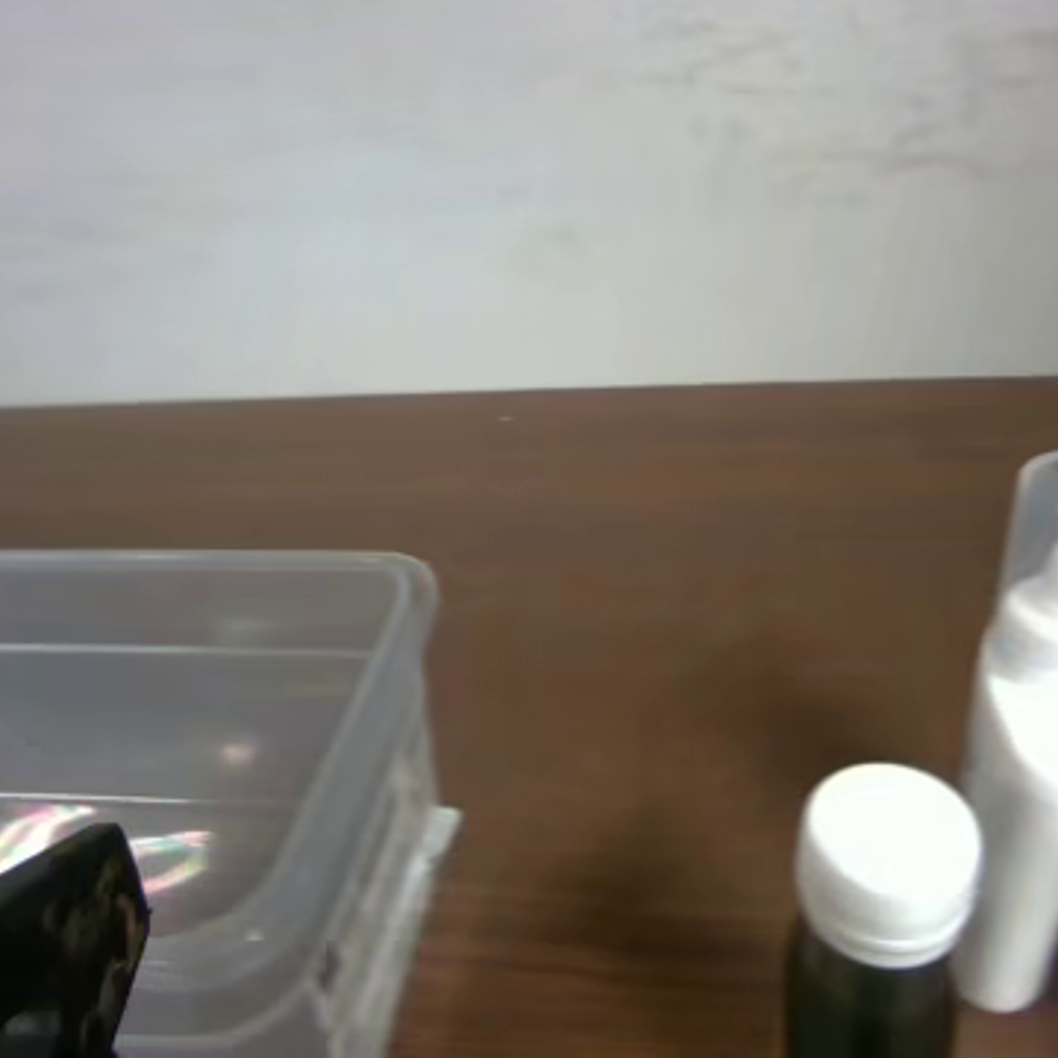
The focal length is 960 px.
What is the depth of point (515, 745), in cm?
34.2
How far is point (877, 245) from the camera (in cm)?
55.6
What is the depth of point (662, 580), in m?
0.426
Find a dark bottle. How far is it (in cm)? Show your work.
Position in the image: (891, 836)
Endpoints: (801, 906), (962, 924)
Span in the image = √((962 − 801)² + (924 − 906)²) = 162 px
True span ≈ 2.6 cm
Distance = focal length × true span ÷ span in the image = 960 × 2.6 ÷ 162 = 15.4 cm
